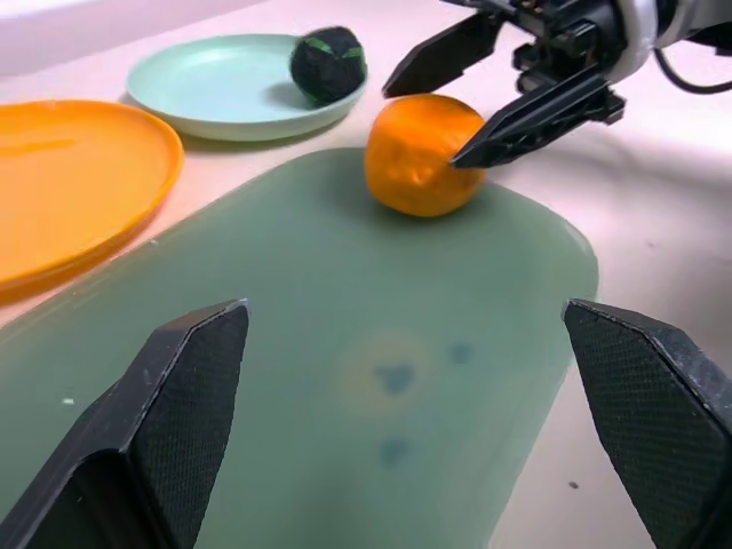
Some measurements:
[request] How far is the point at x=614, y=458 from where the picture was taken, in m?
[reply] 0.083 metres or so.
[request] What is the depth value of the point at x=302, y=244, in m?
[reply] About 0.251 metres.
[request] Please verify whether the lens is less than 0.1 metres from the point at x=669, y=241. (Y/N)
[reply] N.
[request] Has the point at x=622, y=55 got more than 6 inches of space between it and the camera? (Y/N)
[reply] Y.
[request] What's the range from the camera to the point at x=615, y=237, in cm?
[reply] Close to 25.8 centimetres.
